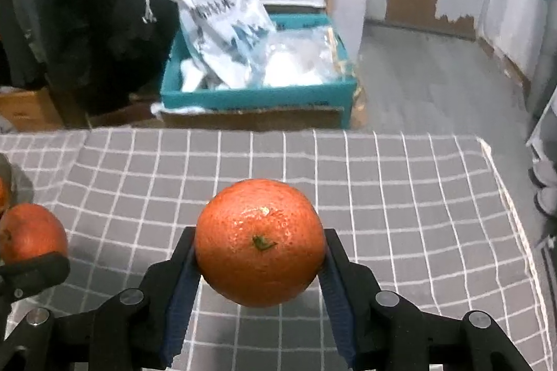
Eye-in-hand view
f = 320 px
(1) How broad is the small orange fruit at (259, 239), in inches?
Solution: About 1.6 in.
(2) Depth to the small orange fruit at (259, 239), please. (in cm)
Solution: About 9.0 cm.
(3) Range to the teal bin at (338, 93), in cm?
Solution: About 54.6 cm.
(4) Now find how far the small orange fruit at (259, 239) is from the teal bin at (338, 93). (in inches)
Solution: About 19.5 in.
